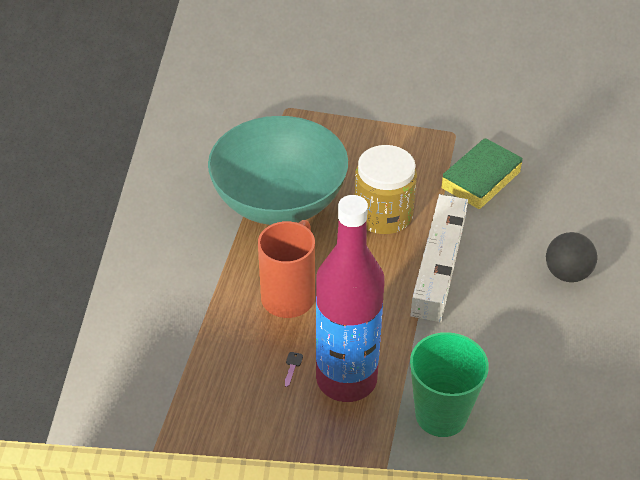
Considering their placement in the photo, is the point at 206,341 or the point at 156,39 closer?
the point at 206,341

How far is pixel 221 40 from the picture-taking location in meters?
1.773

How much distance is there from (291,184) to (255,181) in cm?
5.3

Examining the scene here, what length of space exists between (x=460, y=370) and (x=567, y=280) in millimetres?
234

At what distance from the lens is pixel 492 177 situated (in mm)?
1506

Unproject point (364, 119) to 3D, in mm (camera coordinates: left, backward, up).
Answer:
(-69, -1635, 187)

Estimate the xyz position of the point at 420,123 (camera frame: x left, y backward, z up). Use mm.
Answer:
(-156, -1630, 180)

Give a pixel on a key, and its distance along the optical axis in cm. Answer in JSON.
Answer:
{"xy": [293, 364], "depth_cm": 131.2}

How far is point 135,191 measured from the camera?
152.6 centimetres

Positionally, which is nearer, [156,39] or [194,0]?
[194,0]

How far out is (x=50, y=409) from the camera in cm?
199.3

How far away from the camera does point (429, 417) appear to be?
1.215 m

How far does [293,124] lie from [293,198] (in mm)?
110

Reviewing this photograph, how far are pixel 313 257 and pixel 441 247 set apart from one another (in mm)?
188

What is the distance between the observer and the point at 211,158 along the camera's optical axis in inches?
57.78

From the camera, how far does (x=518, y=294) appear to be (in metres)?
1.395

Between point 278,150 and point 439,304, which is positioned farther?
point 278,150

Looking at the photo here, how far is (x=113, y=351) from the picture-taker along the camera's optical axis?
4.362ft

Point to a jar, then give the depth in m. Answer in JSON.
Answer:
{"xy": [387, 188], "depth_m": 1.400}
